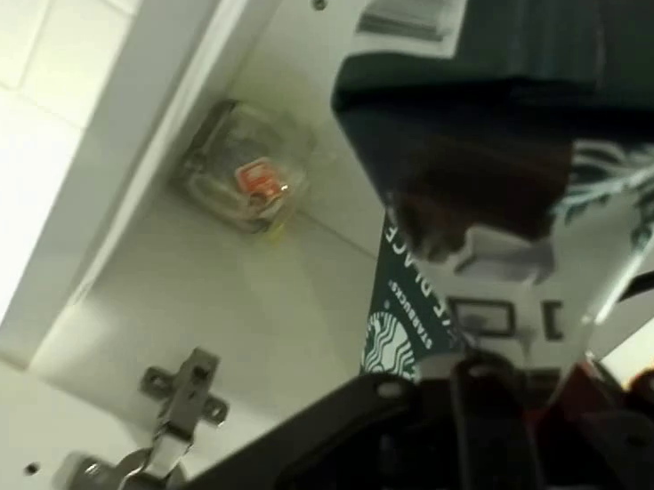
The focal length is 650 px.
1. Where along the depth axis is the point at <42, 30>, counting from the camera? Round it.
0.50 m
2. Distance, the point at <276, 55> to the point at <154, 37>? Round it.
0.36 m
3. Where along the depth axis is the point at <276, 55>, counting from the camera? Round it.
0.56 m
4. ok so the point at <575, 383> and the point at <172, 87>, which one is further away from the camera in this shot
The point at <172, 87>
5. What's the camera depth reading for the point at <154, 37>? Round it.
0.21 m
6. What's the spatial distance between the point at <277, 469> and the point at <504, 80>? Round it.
0.07 m
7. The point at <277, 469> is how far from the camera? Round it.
0.10 m
